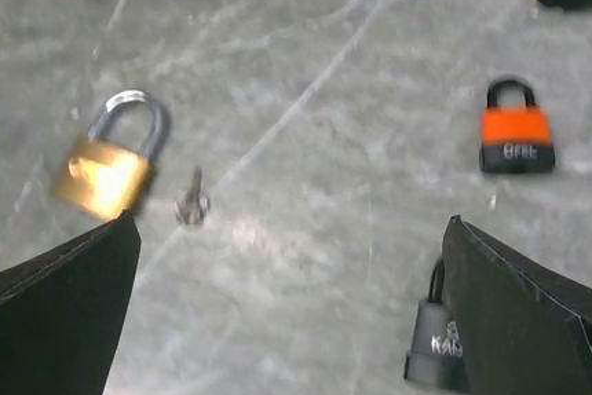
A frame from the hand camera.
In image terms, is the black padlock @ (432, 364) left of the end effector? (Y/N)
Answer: N.
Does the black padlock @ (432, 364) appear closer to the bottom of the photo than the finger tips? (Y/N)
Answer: Y.
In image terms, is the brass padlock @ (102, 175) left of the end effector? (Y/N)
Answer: Y.
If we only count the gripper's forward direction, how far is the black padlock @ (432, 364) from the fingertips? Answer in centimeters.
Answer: Close to 3.1 cm.
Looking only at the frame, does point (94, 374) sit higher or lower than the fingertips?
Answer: Point (94, 374) is lower in the frame.
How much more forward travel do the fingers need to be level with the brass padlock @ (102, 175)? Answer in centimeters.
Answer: Something like 16.5 cm.
